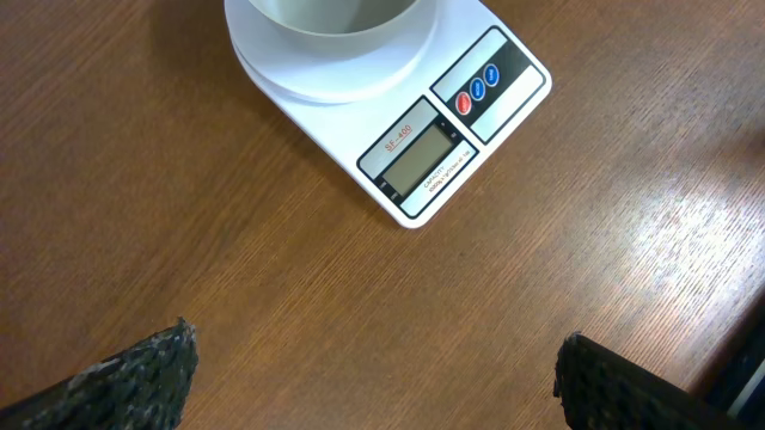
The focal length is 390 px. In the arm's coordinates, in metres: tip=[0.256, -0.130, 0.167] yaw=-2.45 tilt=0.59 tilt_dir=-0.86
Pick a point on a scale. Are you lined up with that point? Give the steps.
Scale: pixel (408, 109)
Spot straight below the gripper: (384, 298)
Gap right in the image ≈ 0.015 m
Gap up in the image ≈ 0.129 m
Image right, in the arm's axes = (cos(yaw), sin(yaw)) = (cos(-2.45), sin(-2.45)) = (-0.770, -0.638)
Image up, in the arm's axes = (-sin(yaw), cos(yaw)) = (0.638, -0.770)
Move = gap right × image right + gap up × image up = 0.015 × (-0.770, -0.638) + 0.129 × (0.638, -0.770) = (0.071, -0.109) m
Goal = tip + move = (0.256, -0.130) + (0.071, -0.109) = (0.327, -0.239) m
Length of the move = √(0.071² + (-0.109)²) = 0.130 m
Lined up (within 0.02 m)? 0.130 ≥ 0.02, so no
